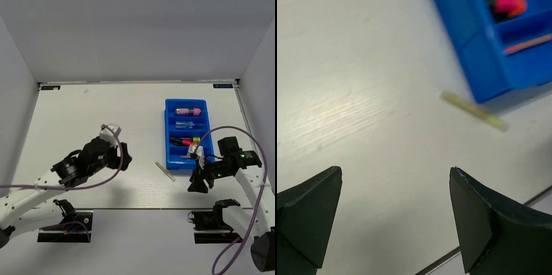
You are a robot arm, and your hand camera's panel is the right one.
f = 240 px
distance from fingertips to the thin pale stick at pixel (527,44) ... 35.7 cm
